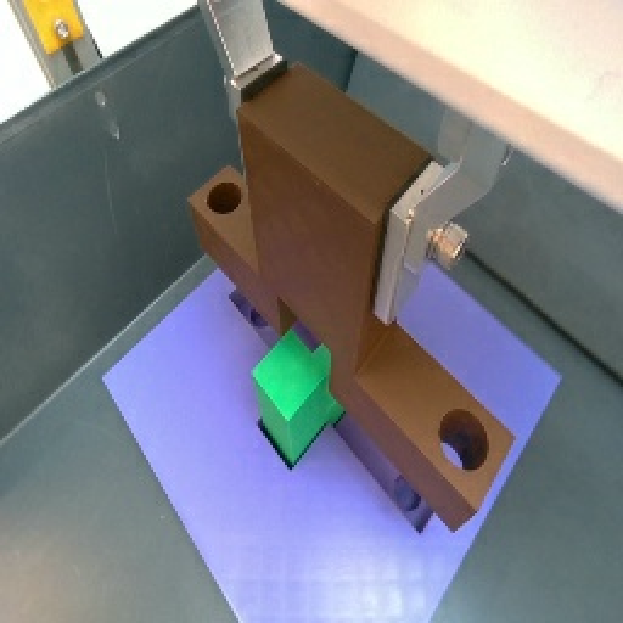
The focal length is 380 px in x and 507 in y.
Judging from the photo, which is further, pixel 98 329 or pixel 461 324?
pixel 98 329

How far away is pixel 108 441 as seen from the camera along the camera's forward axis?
0.30m

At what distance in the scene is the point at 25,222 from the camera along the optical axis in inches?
10.41

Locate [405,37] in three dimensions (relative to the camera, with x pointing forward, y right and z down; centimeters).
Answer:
(7.2, 1.9, -4.0)

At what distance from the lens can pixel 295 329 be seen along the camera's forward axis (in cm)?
30.2

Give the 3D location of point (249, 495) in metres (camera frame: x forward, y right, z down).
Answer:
(0.233, -0.034, 0.085)

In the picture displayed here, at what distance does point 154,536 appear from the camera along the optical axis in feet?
0.89

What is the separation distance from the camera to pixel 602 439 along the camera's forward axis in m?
0.30

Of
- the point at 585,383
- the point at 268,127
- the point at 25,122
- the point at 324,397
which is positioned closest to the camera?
the point at 268,127

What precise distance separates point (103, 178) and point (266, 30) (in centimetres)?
21.6

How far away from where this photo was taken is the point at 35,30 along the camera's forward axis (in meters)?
0.28

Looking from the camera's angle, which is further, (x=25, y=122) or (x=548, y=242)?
(x=548, y=242)

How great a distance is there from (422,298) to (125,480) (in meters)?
0.25

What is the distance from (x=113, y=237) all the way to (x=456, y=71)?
31.0 centimetres

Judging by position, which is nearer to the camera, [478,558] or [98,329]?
[478,558]

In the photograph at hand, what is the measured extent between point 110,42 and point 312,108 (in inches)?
16.12

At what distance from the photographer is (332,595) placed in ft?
0.69

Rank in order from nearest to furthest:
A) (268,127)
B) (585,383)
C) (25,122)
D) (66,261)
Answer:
(268,127) < (25,122) < (66,261) < (585,383)

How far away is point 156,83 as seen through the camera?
0.30 m

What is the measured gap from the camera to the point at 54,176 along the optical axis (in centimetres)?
26.9

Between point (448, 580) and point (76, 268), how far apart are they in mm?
310

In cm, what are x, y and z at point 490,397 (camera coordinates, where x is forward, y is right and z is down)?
(25.5, 12.6, 4.4)

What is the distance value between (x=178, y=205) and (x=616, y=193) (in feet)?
1.11
